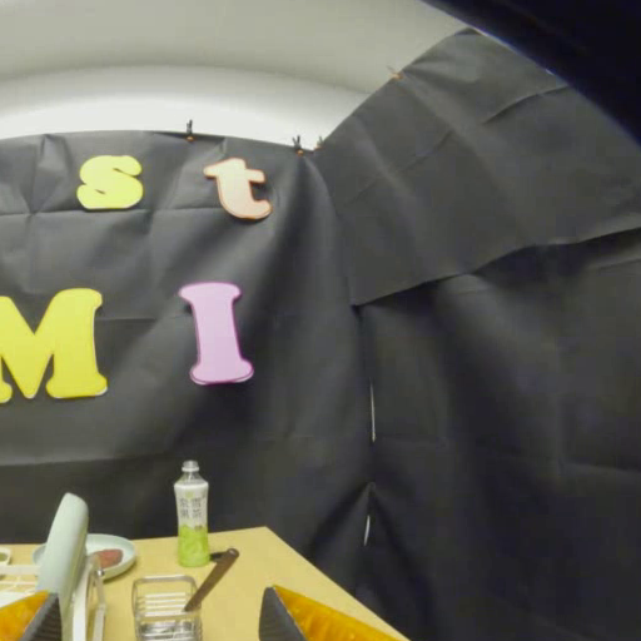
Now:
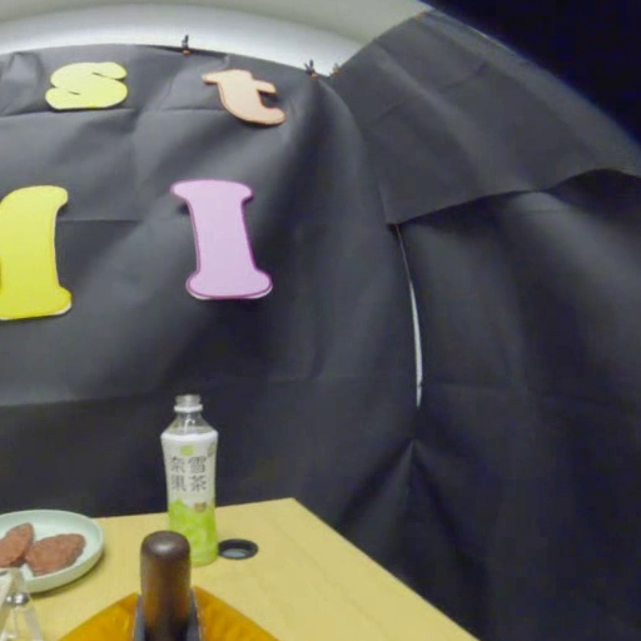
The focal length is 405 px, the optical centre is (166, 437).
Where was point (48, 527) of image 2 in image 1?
[96, 545]
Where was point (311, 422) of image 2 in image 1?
[285, 471]
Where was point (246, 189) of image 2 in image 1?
[235, 289]
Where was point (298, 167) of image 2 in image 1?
[280, 257]
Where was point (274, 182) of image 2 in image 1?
[260, 276]
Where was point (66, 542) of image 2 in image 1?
[111, 554]
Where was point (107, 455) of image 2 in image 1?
[132, 496]
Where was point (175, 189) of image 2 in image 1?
[182, 292]
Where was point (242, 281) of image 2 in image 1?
[231, 369]
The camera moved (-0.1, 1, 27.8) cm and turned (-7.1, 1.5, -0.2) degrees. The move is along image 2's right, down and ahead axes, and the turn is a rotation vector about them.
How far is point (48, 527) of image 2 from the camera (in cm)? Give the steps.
Match in image 1: (96, 545)
Lens distortion: too large to triangulate
Estimated depth ≈ 57.7 cm
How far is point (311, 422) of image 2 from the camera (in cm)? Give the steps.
Match in image 1: (285, 471)
Lens distortion: too large to triangulate
Estimated depth ≈ 75.3 cm
